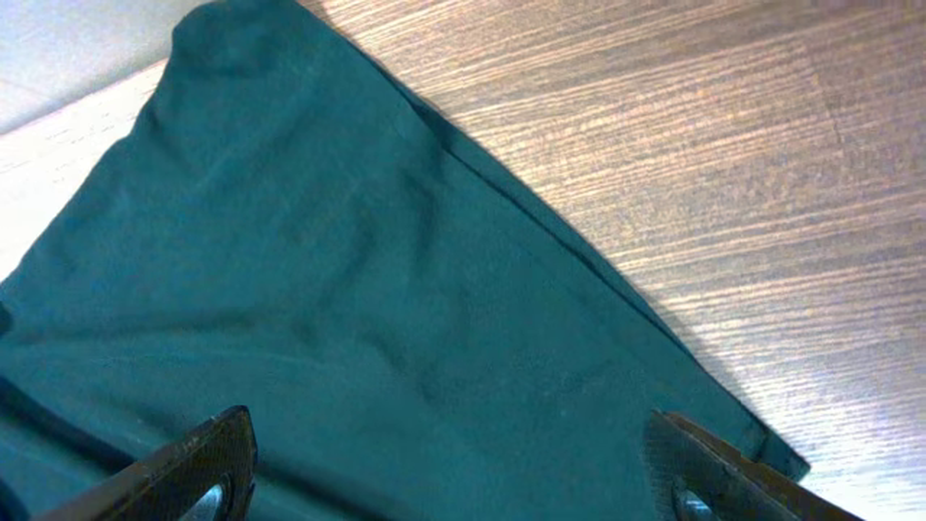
Distance from the jaw tips to the cloth at x=363, y=306 along the approach axis? A rough figure will do. Answer: Approx. 171 millimeters.
Verify: TCP axis passes within 46 millimeters of the cloth at x=363, y=306. Reply YES or NO. Answer: NO.
